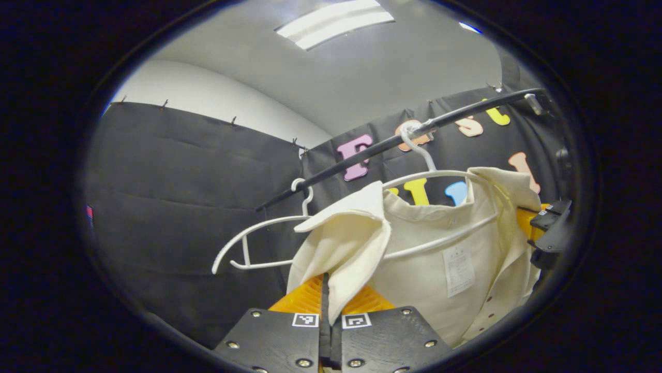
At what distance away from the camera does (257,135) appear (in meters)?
1.207

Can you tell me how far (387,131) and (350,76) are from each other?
4.877ft

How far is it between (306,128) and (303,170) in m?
1.292

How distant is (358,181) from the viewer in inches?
44.11

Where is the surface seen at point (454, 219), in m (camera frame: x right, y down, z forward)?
(0.181, 0.052, 0.188)

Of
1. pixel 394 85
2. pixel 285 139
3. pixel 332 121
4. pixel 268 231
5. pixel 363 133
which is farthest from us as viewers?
pixel 332 121

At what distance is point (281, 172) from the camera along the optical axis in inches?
48.66

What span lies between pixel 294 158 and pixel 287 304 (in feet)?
4.805

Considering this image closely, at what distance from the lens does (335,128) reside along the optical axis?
114.45 inches

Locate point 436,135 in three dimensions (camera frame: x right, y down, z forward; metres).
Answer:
(0.649, -0.365, 0.822)

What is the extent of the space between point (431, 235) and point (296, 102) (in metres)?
2.682

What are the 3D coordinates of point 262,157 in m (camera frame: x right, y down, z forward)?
(-0.514, -0.262, 1.154)

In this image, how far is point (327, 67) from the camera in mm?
1638

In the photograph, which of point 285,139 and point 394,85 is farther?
point 394,85

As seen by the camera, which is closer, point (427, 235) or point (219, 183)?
point (427, 235)

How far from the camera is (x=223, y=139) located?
0.927 m

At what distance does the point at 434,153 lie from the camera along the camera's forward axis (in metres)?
0.812

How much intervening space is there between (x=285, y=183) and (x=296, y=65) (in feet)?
5.929

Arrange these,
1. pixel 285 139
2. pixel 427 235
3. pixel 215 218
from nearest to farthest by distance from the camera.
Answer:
pixel 427 235 → pixel 215 218 → pixel 285 139

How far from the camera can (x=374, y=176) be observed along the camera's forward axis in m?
1.058

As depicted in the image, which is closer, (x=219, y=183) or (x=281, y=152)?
(x=219, y=183)

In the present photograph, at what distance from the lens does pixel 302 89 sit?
1.984 meters

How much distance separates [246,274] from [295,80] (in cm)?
249.3
